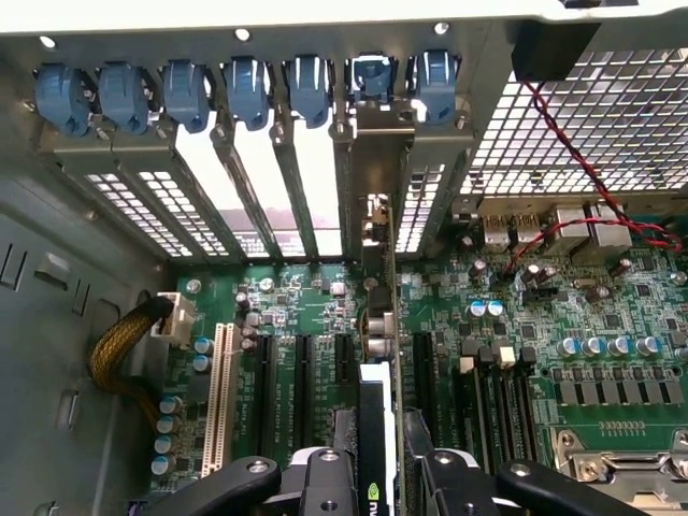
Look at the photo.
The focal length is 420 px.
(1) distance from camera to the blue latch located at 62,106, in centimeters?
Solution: about 13.4 cm
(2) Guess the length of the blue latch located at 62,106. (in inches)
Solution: about 0.8 in
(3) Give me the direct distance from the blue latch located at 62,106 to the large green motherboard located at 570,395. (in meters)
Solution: about 0.247 m
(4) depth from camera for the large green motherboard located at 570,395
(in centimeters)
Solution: about 21.0 cm
